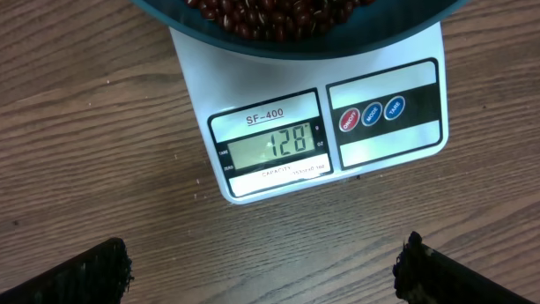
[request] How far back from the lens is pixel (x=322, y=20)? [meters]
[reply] 0.134 meters
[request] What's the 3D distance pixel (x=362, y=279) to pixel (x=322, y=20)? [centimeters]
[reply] 18.6 centimeters
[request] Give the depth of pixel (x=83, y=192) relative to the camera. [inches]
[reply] 7.8 inches
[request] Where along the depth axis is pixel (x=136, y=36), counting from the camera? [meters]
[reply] 0.182 meters
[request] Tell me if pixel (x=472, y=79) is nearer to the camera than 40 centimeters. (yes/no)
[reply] Yes
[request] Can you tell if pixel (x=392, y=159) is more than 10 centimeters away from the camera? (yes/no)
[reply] Yes
